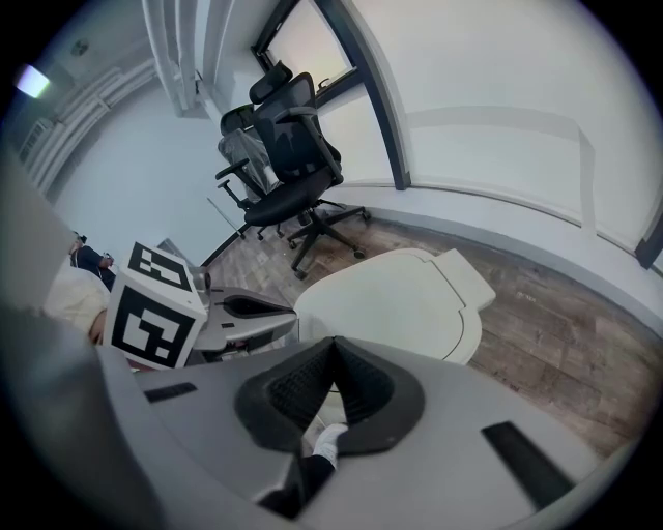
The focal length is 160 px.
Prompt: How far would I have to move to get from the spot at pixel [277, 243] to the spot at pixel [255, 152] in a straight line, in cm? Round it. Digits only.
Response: 84

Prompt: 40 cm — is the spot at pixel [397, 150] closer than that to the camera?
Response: No

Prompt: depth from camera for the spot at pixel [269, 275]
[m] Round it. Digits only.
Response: 1.17

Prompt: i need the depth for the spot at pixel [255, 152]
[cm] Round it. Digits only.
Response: 101

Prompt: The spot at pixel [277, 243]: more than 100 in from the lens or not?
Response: No

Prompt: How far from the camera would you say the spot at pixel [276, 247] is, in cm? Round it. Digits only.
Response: 145

